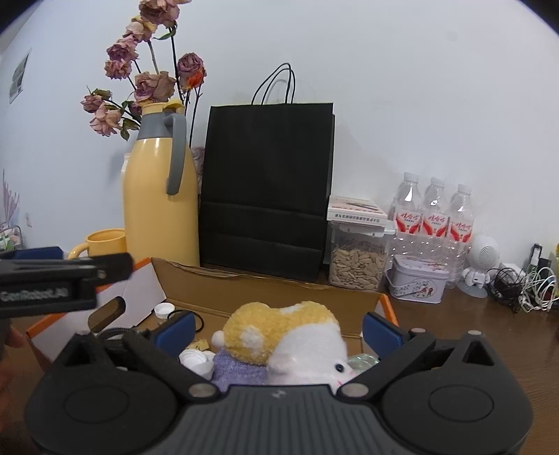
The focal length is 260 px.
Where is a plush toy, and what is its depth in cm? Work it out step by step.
Position in the image: (255, 329)
Edges: (220, 348), (325, 307)
Apparent size = √((325 − 220)² + (348 − 307)²) = 113 px
True size ≈ 9.9 cm
Depth = focal length × true size / apparent size = 260 × 9.9 / 113 = 22.8 cm
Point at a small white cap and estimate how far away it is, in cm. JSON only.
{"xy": [161, 310], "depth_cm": 33.1}
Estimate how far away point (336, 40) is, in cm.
43.1
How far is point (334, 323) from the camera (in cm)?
20.1
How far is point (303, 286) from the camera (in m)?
0.31
